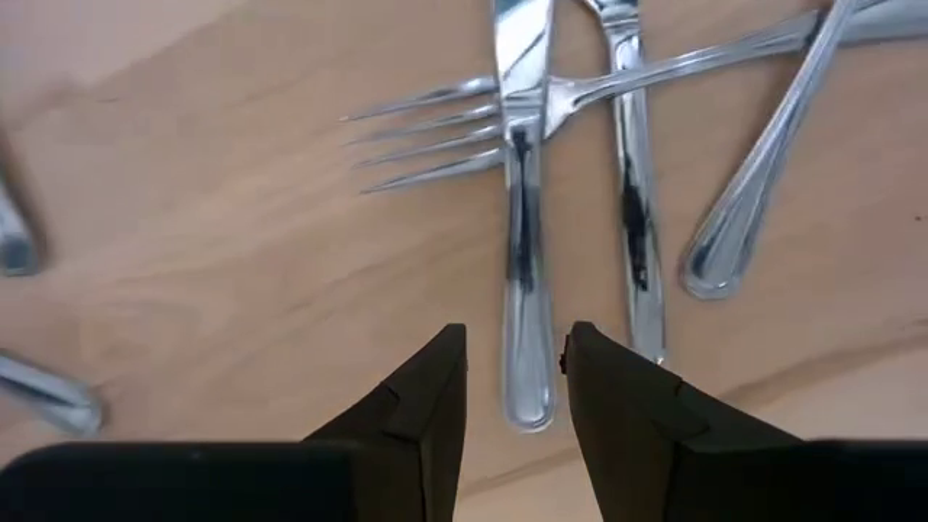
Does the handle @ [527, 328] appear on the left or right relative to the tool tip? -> That's right.
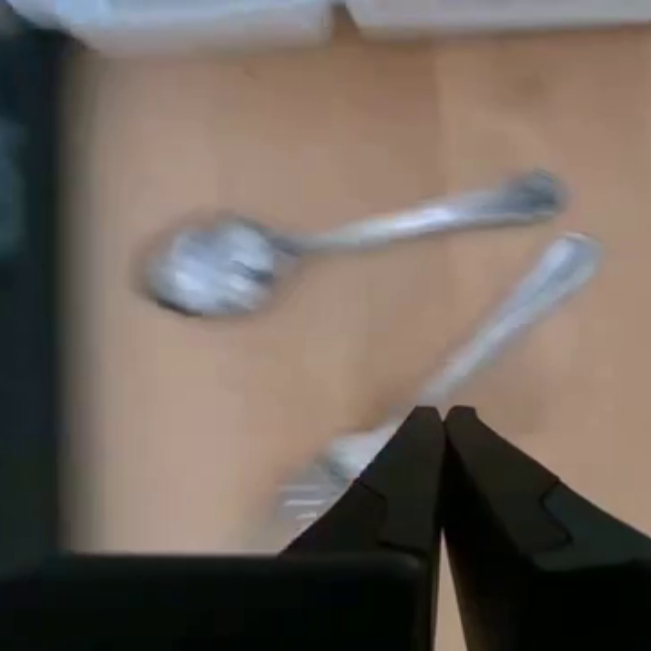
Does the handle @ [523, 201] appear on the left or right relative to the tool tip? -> That's right.
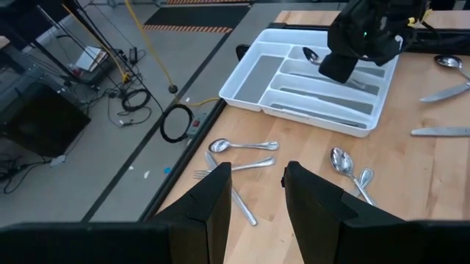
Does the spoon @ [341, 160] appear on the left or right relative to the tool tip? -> That's right.
